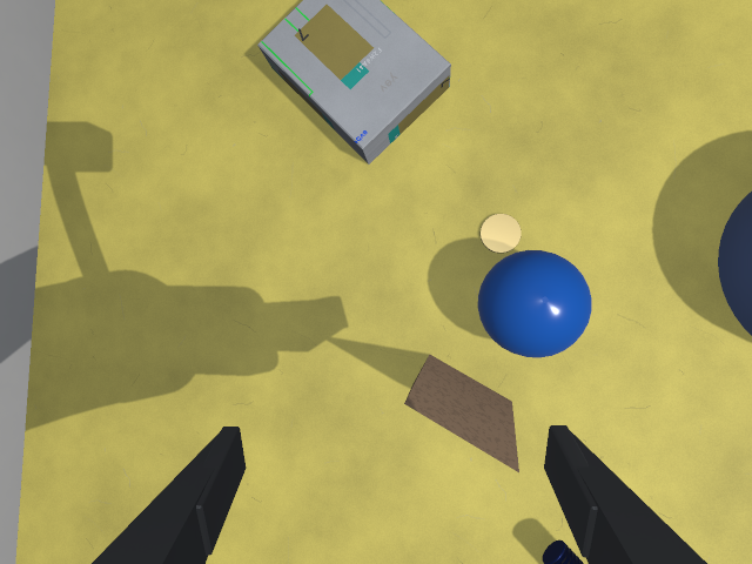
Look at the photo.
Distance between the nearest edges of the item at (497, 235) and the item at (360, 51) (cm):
8
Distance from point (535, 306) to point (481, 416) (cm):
6
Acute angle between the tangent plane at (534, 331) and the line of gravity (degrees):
56
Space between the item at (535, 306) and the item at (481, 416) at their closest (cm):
3
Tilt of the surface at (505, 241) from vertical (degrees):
90
